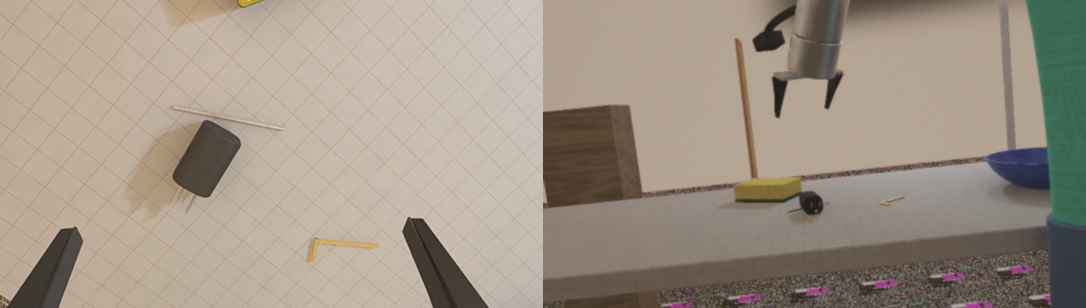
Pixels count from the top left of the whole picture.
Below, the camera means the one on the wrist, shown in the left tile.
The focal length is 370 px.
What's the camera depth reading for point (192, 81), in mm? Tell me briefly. Somewhere near 259 mm.
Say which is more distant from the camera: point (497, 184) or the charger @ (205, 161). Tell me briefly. Point (497, 184).
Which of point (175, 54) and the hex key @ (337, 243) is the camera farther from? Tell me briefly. The hex key @ (337, 243).
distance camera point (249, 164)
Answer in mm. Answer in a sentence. I'd estimate 281 mm.
